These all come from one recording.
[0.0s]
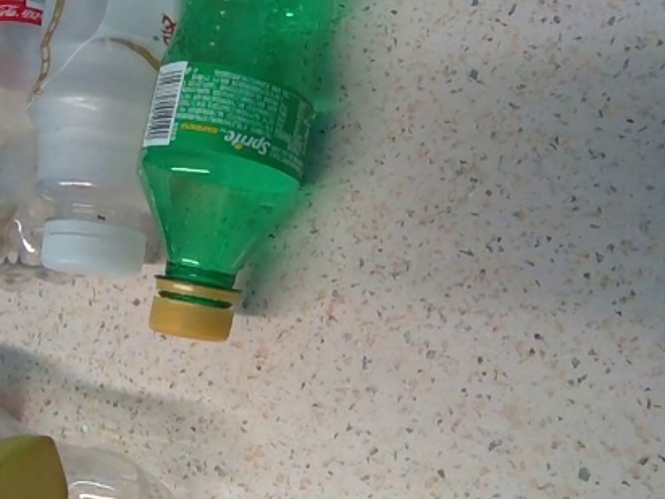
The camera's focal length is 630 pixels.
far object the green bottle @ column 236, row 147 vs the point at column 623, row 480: The green bottle @ column 236, row 147.
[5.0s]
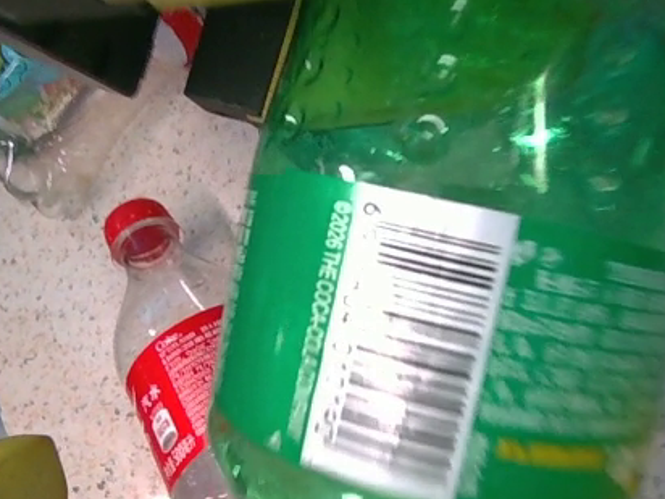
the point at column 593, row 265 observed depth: 6 cm.
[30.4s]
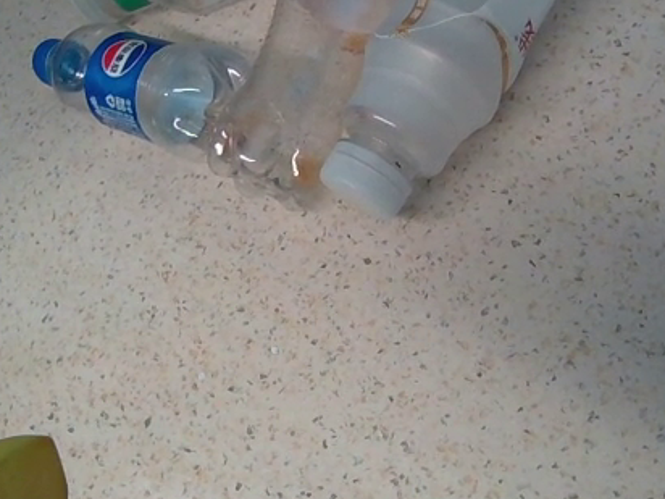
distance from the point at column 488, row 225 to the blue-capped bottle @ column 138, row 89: 19 cm.
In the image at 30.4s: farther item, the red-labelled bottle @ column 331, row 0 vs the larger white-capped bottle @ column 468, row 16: The red-labelled bottle.
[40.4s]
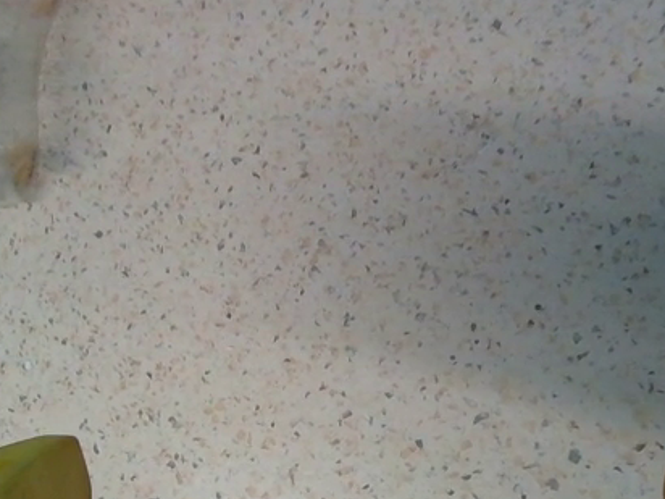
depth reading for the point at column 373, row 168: 23 cm.
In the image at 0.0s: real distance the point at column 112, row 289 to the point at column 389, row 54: 17 cm.
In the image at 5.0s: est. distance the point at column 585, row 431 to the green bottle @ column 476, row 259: 2 cm.
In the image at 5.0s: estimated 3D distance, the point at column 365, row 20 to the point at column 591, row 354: 4 cm.
